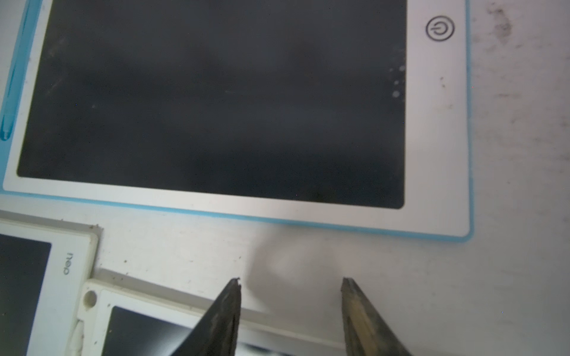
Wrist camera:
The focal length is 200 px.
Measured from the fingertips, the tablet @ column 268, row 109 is 8.4 centimetres away.
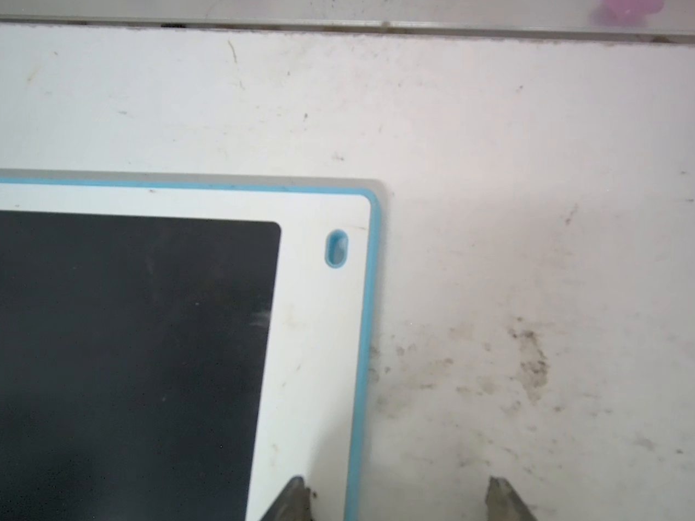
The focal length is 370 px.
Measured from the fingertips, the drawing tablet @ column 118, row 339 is 8.9 centimetres away.
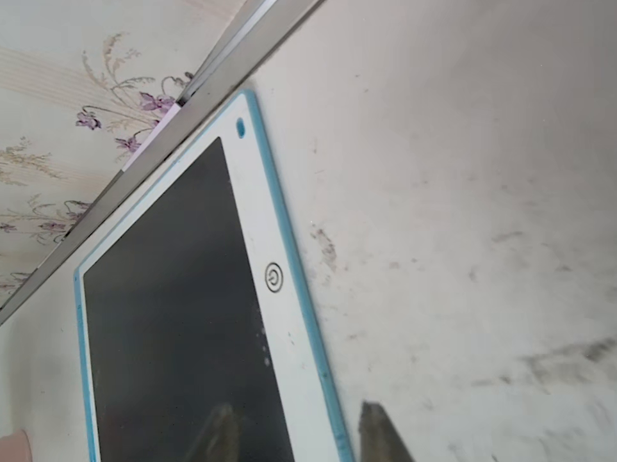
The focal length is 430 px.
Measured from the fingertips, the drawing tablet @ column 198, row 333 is 16.7 centimetres away.
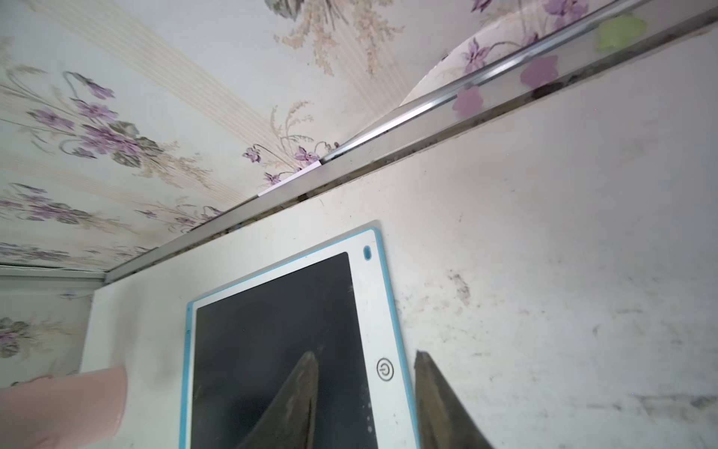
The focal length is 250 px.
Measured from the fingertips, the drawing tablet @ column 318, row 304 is 12.4 centimetres away.
